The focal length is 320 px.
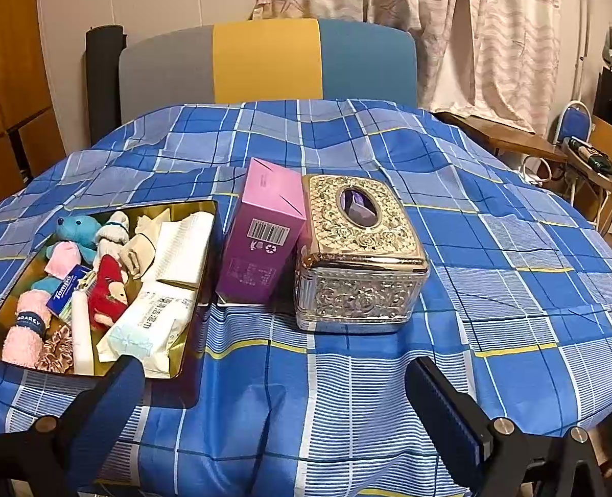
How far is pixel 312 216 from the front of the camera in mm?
295

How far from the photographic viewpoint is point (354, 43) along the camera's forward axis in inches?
37.67

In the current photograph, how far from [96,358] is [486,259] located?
0.534 metres

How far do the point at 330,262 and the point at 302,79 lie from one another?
3.092 ft

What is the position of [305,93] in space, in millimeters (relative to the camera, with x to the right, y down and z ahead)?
(10, -542, 1005)

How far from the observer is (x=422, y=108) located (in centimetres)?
119.0

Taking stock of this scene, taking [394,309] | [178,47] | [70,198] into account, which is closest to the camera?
[394,309]

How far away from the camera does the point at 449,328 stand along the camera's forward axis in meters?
0.310

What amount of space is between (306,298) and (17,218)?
0.724 metres

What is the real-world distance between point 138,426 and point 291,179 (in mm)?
285

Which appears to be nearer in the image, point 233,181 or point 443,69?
point 233,181

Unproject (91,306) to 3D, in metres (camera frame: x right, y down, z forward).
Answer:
(-0.219, 0.058, 0.265)

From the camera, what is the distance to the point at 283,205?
0.907 ft

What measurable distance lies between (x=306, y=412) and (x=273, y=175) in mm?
226

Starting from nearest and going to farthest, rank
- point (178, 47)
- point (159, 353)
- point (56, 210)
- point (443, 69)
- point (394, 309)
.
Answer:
1. point (159, 353)
2. point (394, 309)
3. point (56, 210)
4. point (178, 47)
5. point (443, 69)

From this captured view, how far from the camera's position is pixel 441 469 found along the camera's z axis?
204 mm

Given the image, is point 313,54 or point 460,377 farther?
point 313,54

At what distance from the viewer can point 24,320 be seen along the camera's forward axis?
24.3 cm

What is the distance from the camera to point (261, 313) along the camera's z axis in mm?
323

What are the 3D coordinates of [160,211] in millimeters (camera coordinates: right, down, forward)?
(-207, -55, 414)

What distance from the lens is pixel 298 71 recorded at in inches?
38.20

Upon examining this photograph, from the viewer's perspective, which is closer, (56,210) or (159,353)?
(159,353)

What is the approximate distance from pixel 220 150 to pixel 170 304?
50.2 centimetres
